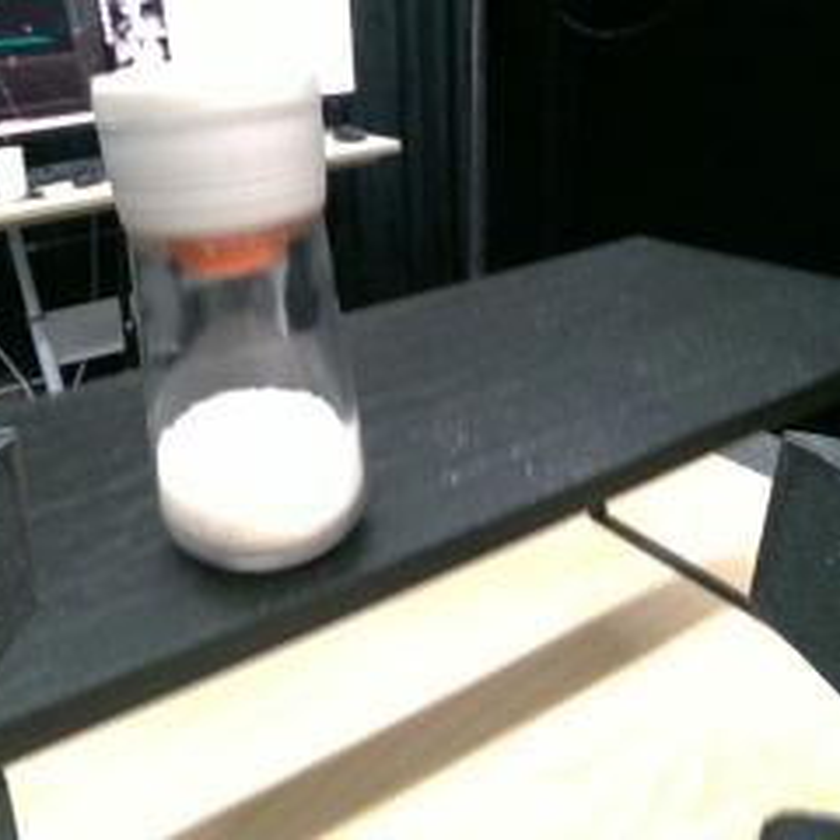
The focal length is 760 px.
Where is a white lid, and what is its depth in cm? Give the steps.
Location: (208, 131)
Endpoints: (104, 156), (321, 140)
Apparent span = sqrt((321 - 104)^2 + (156 - 140)^2) = 218 px
Actual span ≈ 5.2 cm
Distance from the camera = focal length * actual span / apparent span = 760 * 5.2 / 218 = 18.1 cm
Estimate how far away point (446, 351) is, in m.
0.362
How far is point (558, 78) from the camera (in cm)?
140.6
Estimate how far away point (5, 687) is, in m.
0.193
